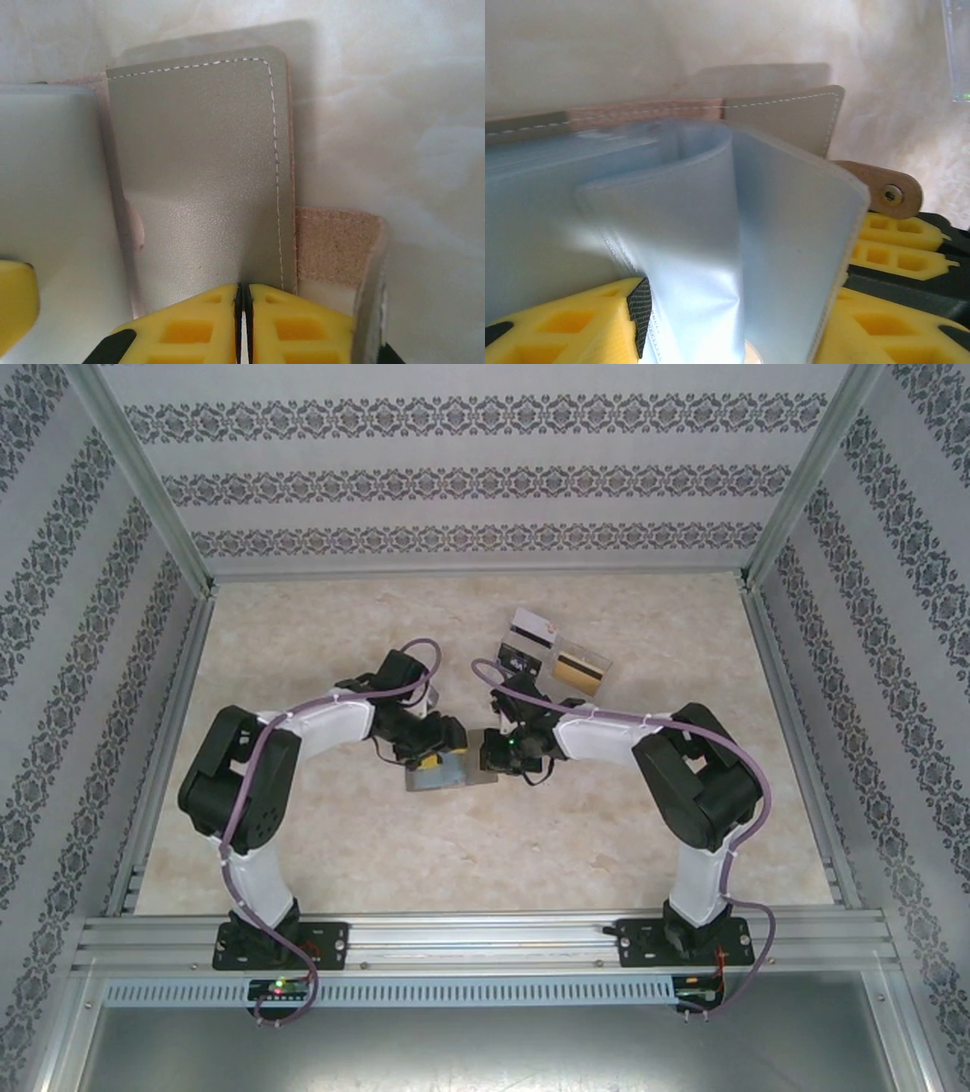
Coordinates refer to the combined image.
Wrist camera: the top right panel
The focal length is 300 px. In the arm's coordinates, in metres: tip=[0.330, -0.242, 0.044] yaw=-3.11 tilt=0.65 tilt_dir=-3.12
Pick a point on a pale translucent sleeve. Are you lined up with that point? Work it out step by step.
Pale translucent sleeve: pixel (712, 228)
Where the gripper would land if lowered vertically: (711, 279)
Gap right in the image ~ 0.002 m
Gap up in the image ~ 0.018 m
Image right, in the arm's axes = (cos(yaw), sin(yaw)) = (cos(-3.11), sin(-3.11)) = (-1.000, -0.032)
Image up, in the arm's axes = (-sin(yaw), cos(yaw)) = (0.032, -1.000)
Move = gap right * image right + gap up * image up = 0.002 * (-1.000, -0.032) + 0.018 * (0.032, -1.000) = (-0.001, -0.018) m
Target = tip + move = (0.330, -0.242) + (-0.001, -0.018) = (0.329, -0.260) m
Length of the move = sqrt((-0.001)**2 + (-0.018)**2) = 0.018 m
Lined up (within 0.02 m)? 0.018 < 0.02, so yes
